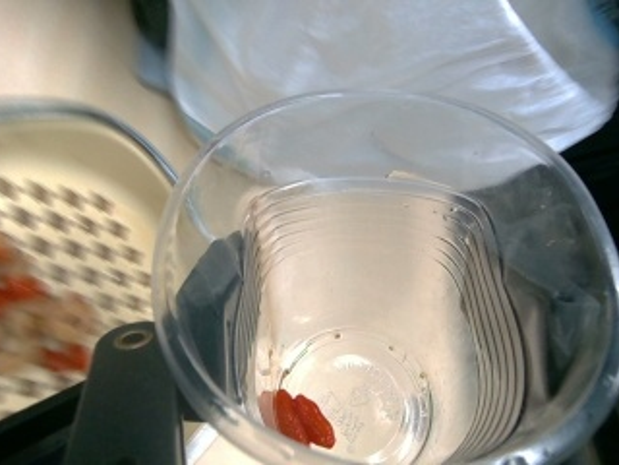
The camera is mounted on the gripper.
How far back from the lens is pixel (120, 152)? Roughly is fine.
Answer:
Maybe 17 cm.
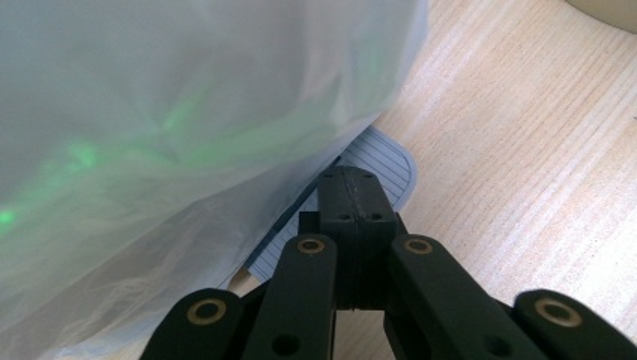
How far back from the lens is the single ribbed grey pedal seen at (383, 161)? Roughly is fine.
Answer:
Maybe 12 cm.
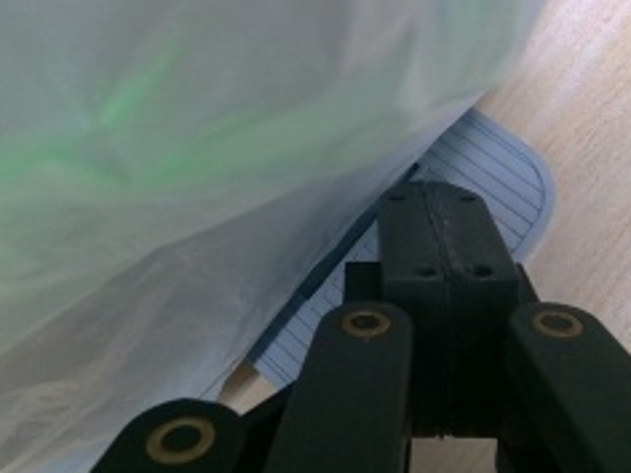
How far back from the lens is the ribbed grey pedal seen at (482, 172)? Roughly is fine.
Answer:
Maybe 11 cm.
